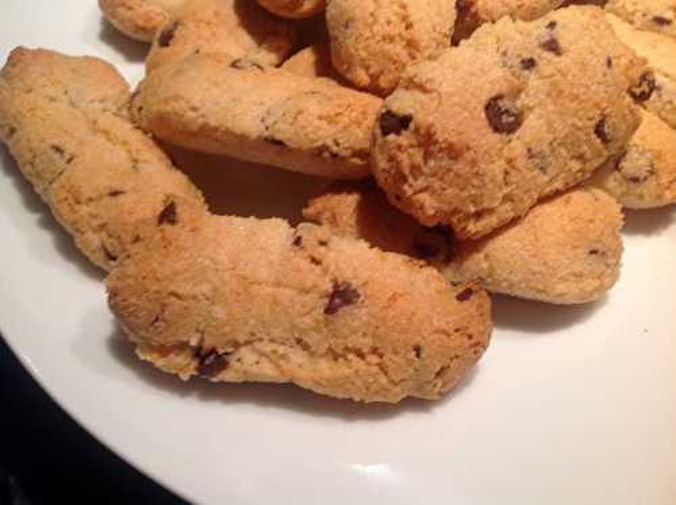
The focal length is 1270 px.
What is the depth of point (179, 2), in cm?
33.7
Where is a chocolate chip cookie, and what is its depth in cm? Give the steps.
Location: (507, 120)
Edges: (385, 188), (632, 53)
Size in pixels = √((632 - 385)² + (188 - 53)²) = 281 px
True size ≈ 6.3 cm
Distance = focal length · true size / size in pixels = 1270 · 6.3 / 281 = 28.5 cm
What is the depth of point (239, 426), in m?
0.276
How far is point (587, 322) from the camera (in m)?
0.296
